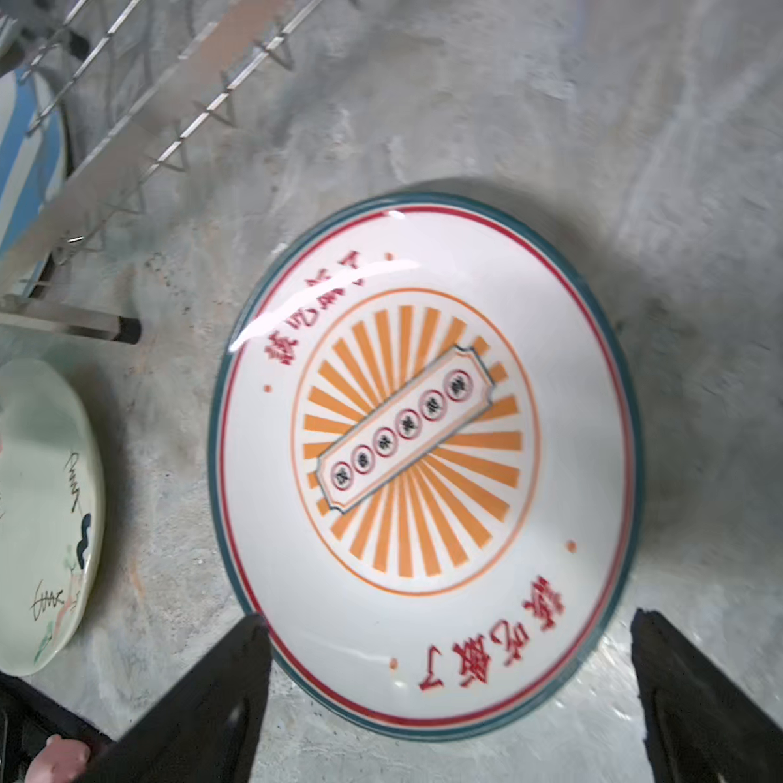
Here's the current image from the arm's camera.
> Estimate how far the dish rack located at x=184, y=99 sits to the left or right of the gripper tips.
9.3 centimeters to the left
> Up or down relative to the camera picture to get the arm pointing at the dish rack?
up
